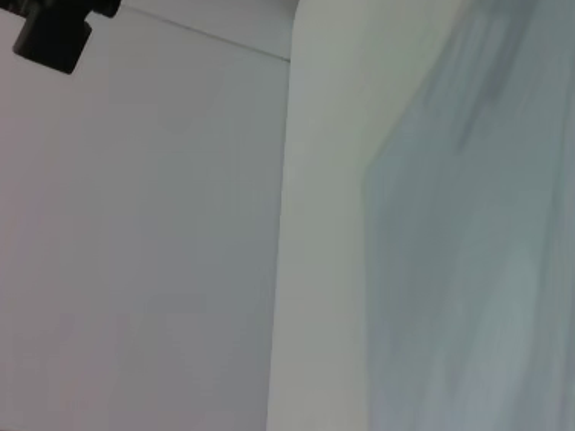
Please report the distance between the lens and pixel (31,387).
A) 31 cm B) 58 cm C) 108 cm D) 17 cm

B

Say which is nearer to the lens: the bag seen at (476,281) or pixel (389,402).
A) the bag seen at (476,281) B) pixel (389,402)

A

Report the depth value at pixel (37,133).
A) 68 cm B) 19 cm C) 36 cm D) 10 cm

A

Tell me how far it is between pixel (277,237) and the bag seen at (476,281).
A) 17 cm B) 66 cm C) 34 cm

C

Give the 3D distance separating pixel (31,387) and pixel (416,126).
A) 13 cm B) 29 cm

B

